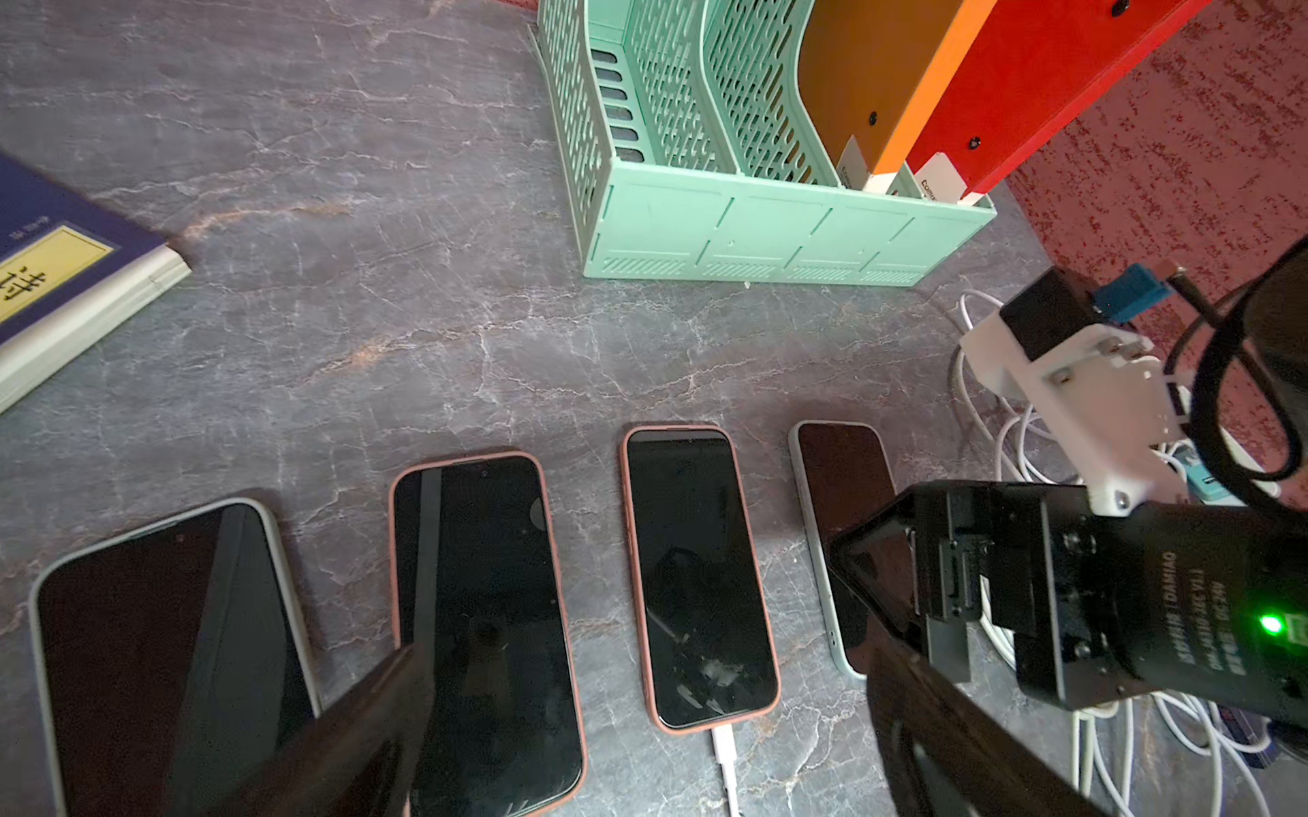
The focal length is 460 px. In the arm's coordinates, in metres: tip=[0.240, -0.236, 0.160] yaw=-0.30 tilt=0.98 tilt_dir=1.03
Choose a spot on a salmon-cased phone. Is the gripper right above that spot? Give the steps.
Salmon-cased phone: at (489, 601)
Where the gripper would land: (549, 659)
Offset right in the picture ≈ -0.031 m
Offset up in the picture ≈ 0.023 m
Picture right, in the arm's axes = (cos(yaw), sin(yaw)) = (cos(-0.30), sin(-0.30)) = (0.955, -0.296)
Picture up, in the arm's axes = (-sin(yaw), cos(yaw)) = (0.296, 0.955)
Move = offset right × picture right + offset up × picture up = -0.031 × (0.955, -0.296) + 0.023 × (0.296, 0.955) = (-0.023, 0.031) m
Target = tip + move = (0.240, -0.236) + (-0.023, 0.031) = (0.217, -0.205) m
Distance to move = √((-0.023)² + 0.031²) = 0.039 m
Lined up (within 0.02 m)? 0.039 ≥ 0.02, so no
